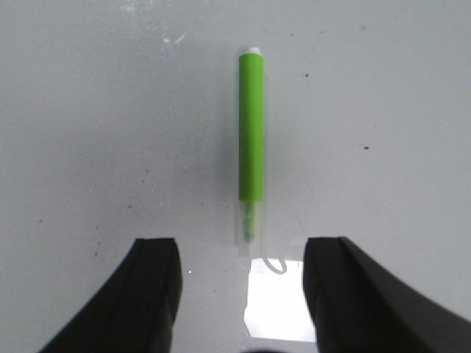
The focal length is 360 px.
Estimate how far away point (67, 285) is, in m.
0.237
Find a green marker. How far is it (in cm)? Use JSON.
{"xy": [251, 140], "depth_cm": 24.2}
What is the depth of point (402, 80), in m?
0.250
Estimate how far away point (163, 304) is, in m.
0.089
